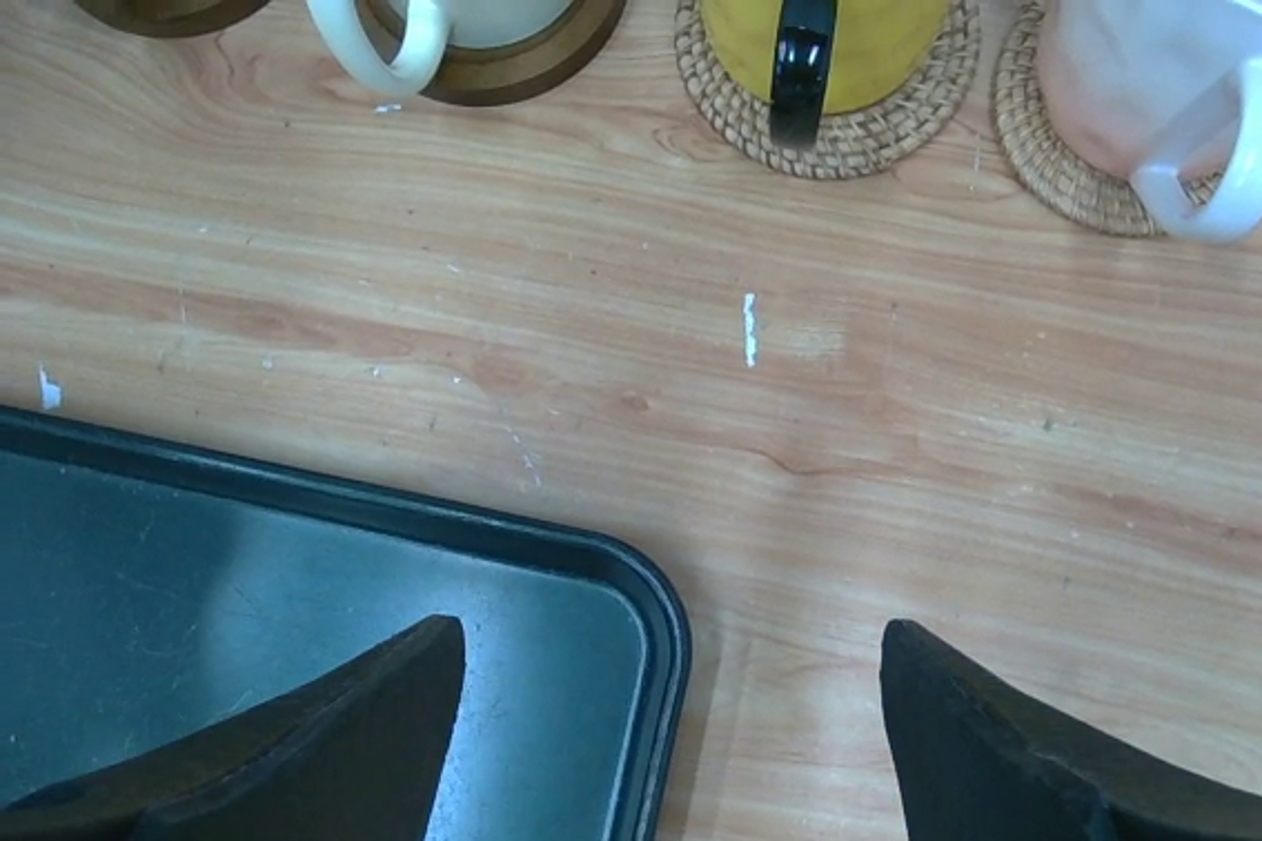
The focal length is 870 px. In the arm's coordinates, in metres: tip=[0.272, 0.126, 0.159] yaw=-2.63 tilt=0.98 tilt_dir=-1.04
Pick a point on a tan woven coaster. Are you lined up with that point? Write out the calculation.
Tan woven coaster: at (858, 143)
Where the gripper would land if it went straight down: (695, 636)
Error right in the picture ≈ 0.056 m
Error up in the picture ≈ 0.171 m
Picture right, in the arm's axes = (cos(yaw), sin(yaw)) = (cos(-2.63), sin(-2.63)) = (-0.872, -0.490)
Picture up, in the arm's axes = (-sin(yaw), cos(yaw)) = (0.490, -0.872)
Move = error right × picture right + error up × picture up = 0.056 × (-0.872, -0.490) + 0.171 × (0.490, -0.872) = (0.035, -0.177) m
New position = tip + move = (0.272, 0.126) + (0.035, -0.177) = (0.307, -0.051) m
Length of the move = √(0.035² + (-0.177)²) = 0.180 m
Lined up (within 0.02 m)? 0.180 ≥ 0.02, so no
